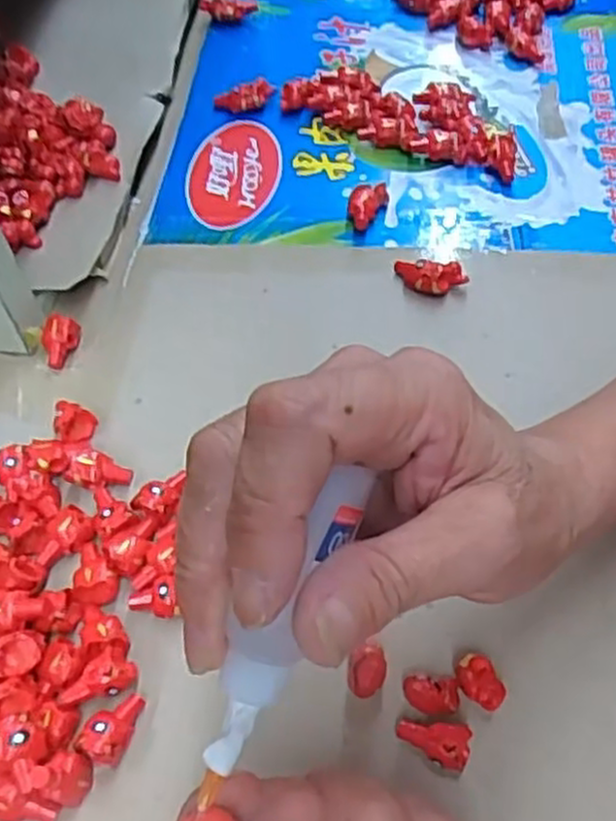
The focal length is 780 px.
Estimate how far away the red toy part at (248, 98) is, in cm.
48.9
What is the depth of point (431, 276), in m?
0.40
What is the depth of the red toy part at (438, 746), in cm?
27.5
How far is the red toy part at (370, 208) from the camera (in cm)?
43.5
